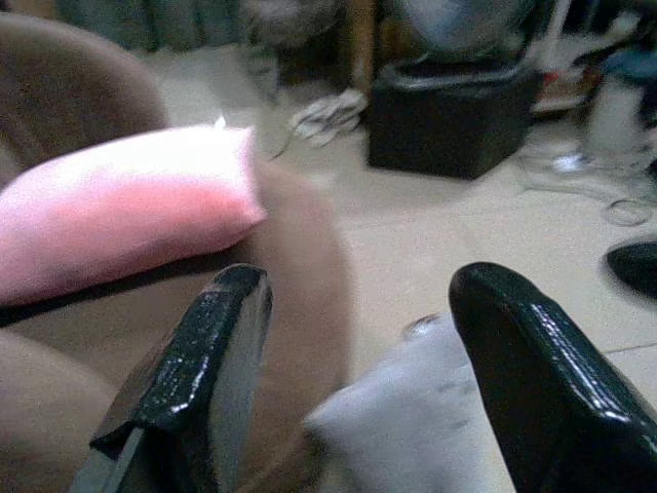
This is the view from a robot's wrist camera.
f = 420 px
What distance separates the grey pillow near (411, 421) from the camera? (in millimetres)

About 496 millimetres.

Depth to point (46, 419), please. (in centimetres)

It's 29.4 centimetres away.

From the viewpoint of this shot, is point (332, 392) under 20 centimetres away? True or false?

false

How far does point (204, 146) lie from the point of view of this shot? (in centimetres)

I'd estimate 53.6 centimetres.

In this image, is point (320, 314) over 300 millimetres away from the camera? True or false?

true

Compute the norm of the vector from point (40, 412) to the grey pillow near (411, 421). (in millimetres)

About 369 millimetres, straight-line.

